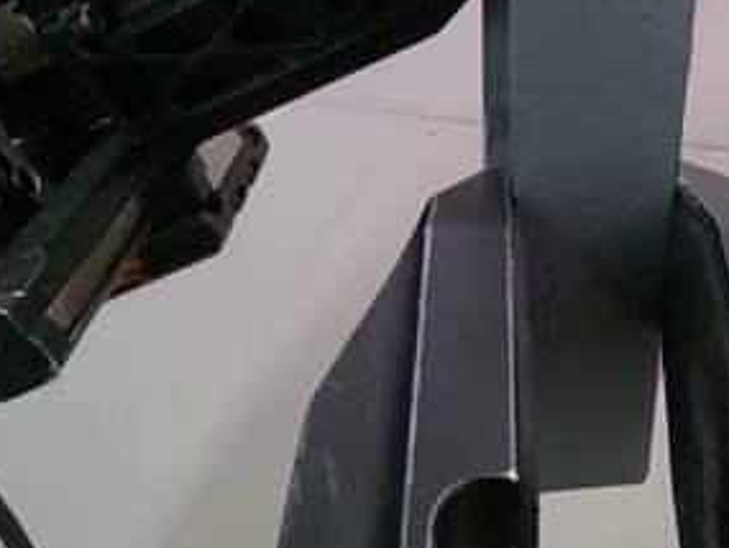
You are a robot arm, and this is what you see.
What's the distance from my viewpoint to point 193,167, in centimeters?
around 16.3 centimeters
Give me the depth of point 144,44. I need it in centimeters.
around 14.8 centimeters
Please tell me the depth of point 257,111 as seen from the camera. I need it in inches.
around 6.1 inches
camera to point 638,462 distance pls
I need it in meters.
around 0.102 meters
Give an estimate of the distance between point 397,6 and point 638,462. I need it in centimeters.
around 7.2 centimeters
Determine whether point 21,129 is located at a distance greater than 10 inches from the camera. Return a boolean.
false
